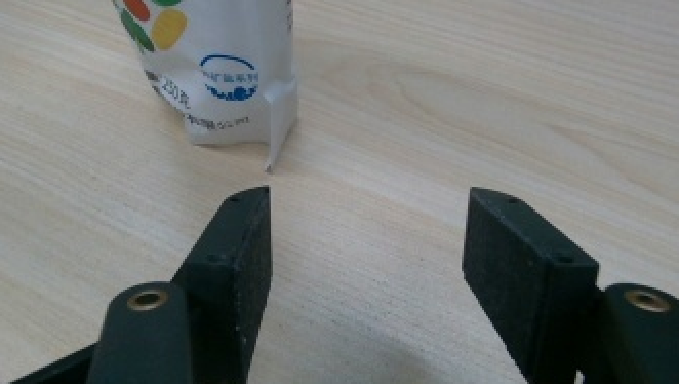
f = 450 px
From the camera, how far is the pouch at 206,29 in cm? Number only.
11.8
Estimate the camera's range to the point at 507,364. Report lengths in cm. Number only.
12.4
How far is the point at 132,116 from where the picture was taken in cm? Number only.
17.6
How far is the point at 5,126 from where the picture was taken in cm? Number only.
16.8
